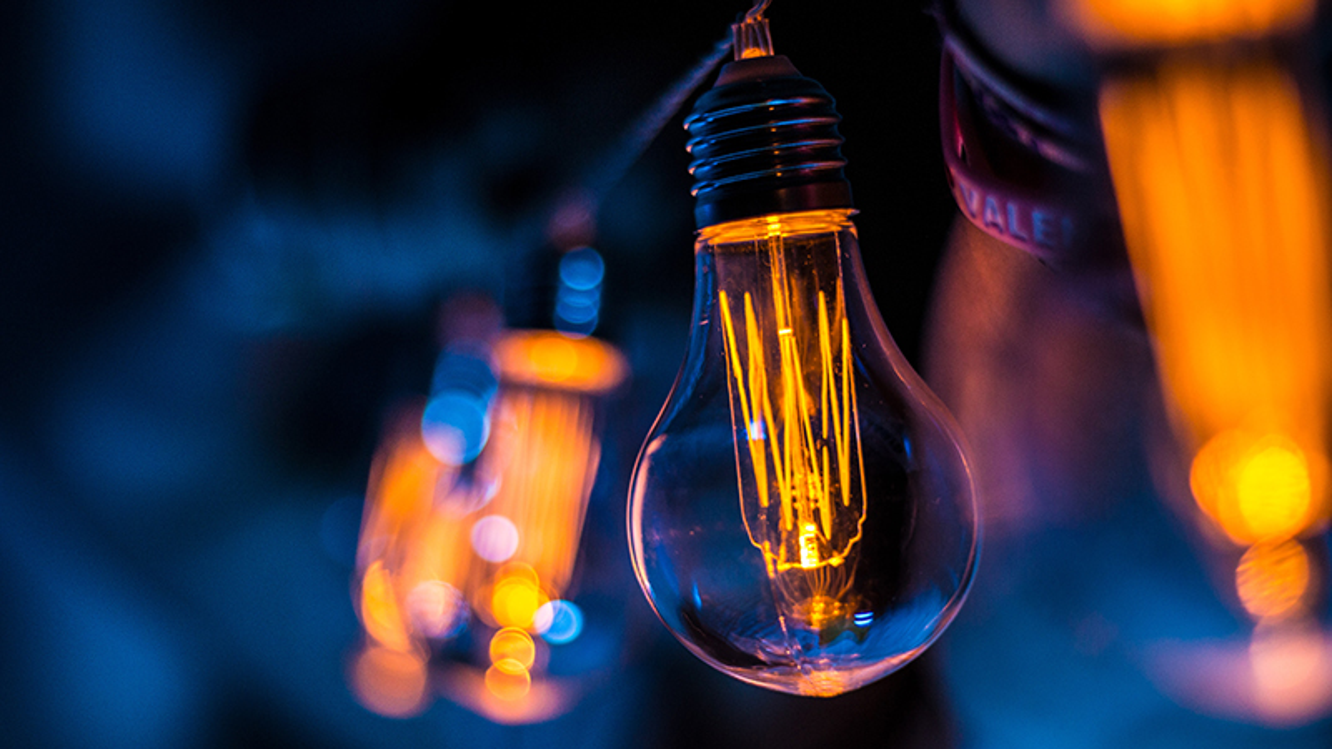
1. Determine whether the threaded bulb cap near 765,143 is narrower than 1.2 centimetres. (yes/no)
No.
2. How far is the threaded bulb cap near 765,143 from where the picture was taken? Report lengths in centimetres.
22.9 centimetres.
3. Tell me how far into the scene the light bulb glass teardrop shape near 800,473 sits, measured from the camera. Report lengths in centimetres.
23.1 centimetres from the camera.
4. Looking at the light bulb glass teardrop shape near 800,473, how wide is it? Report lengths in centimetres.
Maybe 5.7 centimetres.
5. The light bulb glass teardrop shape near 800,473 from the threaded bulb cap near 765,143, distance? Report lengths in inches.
Looks like 2.2 inches.
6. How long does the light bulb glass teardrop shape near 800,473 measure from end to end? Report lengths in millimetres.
82 millimetres end to end.
